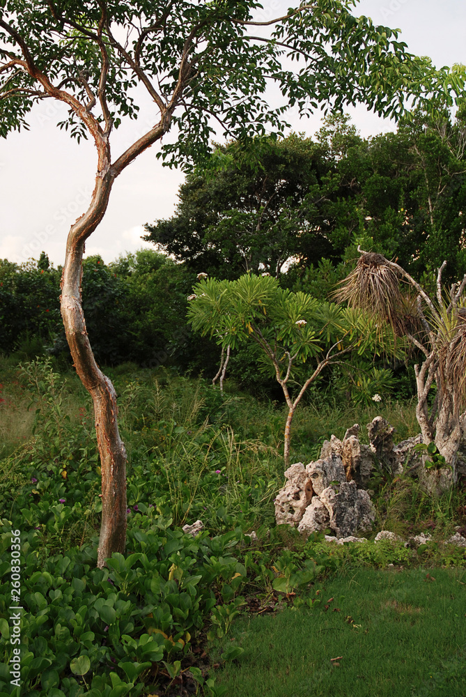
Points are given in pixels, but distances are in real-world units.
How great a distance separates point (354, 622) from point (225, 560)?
0.88 m

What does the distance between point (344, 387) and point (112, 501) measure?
595cm

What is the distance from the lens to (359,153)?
1253 centimetres

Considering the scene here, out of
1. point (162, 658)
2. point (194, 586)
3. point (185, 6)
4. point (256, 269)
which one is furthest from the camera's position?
point (256, 269)

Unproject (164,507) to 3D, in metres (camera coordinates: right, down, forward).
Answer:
(-0.59, 1.37, 4.30)

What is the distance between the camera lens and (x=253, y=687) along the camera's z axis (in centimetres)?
249

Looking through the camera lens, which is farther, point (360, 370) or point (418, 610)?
point (360, 370)

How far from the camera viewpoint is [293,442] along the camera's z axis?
257 inches

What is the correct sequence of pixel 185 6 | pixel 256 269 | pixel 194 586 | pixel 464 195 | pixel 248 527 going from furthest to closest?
pixel 256 269 > pixel 464 195 > pixel 185 6 > pixel 248 527 > pixel 194 586

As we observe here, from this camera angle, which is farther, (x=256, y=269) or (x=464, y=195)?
(x=256, y=269)

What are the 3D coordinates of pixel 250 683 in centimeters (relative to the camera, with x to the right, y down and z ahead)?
(9, 168, 251)

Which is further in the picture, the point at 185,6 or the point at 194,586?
the point at 185,6

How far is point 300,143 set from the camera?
530 inches

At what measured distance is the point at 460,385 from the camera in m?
4.45

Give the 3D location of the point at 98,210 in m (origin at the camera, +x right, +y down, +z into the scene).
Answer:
(-0.94, -0.96, 3.48)

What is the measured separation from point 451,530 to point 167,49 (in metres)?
5.56

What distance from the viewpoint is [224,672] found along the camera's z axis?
261 centimetres

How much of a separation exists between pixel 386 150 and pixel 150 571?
11840mm

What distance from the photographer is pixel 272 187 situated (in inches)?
545

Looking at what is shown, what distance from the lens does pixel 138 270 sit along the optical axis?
2052cm

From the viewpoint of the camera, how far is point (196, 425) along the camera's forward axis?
636cm

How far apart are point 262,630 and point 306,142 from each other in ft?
42.9

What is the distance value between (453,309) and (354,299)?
938 millimetres
